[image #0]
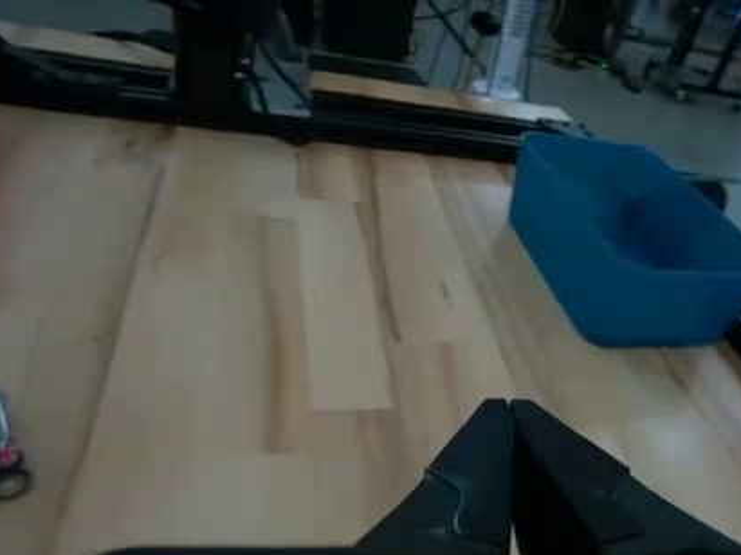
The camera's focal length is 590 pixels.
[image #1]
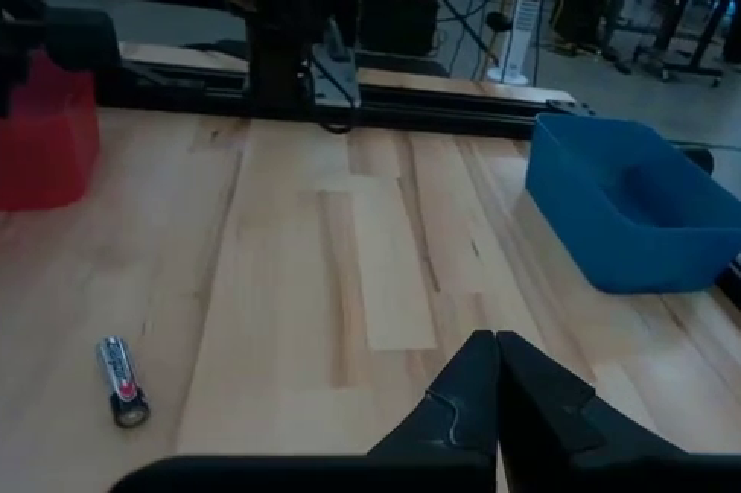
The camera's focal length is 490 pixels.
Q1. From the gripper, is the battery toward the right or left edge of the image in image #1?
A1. left

